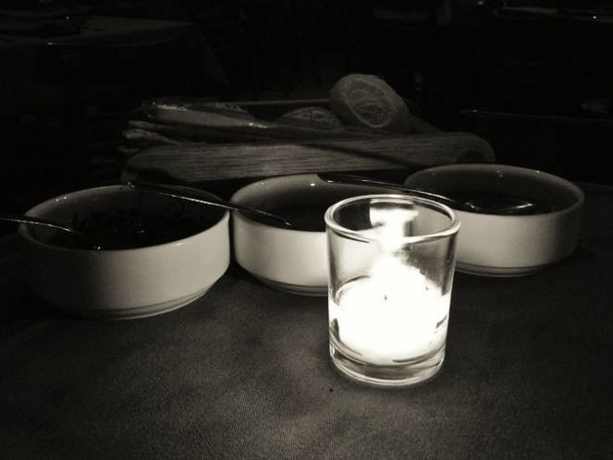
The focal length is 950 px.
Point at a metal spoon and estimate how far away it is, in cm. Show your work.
Location: (458, 204)
Edges: (317, 175), (543, 210)
Size in pixels = sqrt((543 - 317)^2 + (210 - 175)^2) = 229 px
True size: about 12.7 cm
Depth = focal length * true size / size in pixels = 950 * 12.7 / 229 = 52.7 cm
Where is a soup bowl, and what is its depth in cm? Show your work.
Location: (128, 253)
Edges: (26, 255), (227, 248)
Size in pixels = sqrt((227 - 26)^2 + (255 - 248)^2) = 201 px
True size: about 9.9 cm
Depth = focal length * true size / size in pixels = 950 * 9.9 / 201 = 46.8 cm
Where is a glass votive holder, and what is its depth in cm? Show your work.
Location: (390, 287)
Edges: (386, 385), (392, 195)
Size in pixels = sqrt((392 - 386)^2 + (385 - 195)^2) = 190 px
True size: about 8.4 cm
Depth = focal length * true size / size in pixels = 950 * 8.4 / 190 = 42.0 cm
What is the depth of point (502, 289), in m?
0.506
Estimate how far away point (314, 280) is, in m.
0.483
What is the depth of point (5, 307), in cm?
48.8
